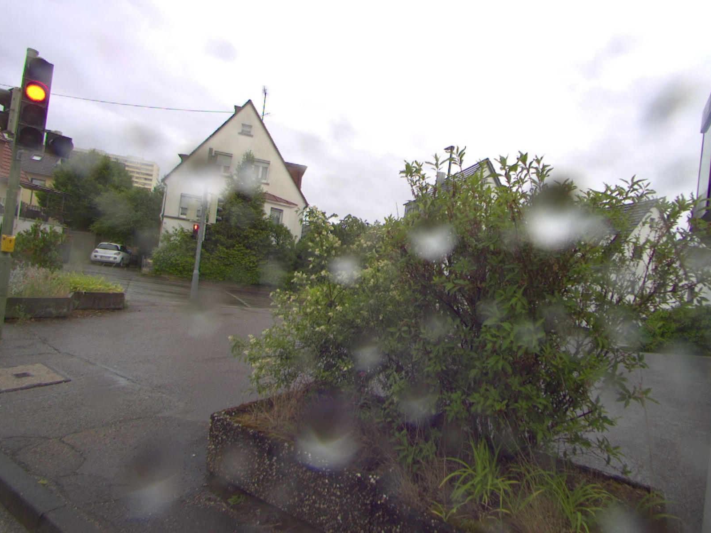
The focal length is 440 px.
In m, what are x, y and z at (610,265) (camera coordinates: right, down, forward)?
(1.37, -0.01, 2.27)

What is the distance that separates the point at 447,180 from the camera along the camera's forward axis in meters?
2.47

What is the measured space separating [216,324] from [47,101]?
4.36 meters

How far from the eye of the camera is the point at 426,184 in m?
2.57

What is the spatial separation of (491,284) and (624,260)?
0.82 metres

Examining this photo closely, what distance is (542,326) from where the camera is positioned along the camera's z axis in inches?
80.0

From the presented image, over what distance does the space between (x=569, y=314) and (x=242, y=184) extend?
1087 inches

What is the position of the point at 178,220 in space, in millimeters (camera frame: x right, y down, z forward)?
(-10547, -2603, 27106)

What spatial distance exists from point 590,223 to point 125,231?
3230 centimetres

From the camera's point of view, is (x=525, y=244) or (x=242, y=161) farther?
(x=242, y=161)

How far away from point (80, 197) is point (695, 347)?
138ft

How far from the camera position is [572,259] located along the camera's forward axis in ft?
6.34

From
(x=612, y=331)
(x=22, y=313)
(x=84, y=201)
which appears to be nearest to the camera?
(x=612, y=331)

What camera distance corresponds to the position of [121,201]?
1309 inches

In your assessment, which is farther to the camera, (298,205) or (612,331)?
(298,205)

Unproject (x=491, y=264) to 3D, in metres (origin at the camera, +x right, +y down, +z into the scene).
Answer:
(0.72, -0.01, 2.26)

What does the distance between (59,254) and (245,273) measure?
16.3m

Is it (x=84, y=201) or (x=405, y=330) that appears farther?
(x=84, y=201)

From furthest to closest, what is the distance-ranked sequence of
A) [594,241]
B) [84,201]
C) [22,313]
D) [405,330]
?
1. [84,201]
2. [22,313]
3. [405,330]
4. [594,241]

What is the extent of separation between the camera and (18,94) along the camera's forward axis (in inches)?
232

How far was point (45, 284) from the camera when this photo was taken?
24.5 feet

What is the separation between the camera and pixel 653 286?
215cm

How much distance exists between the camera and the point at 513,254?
209 centimetres
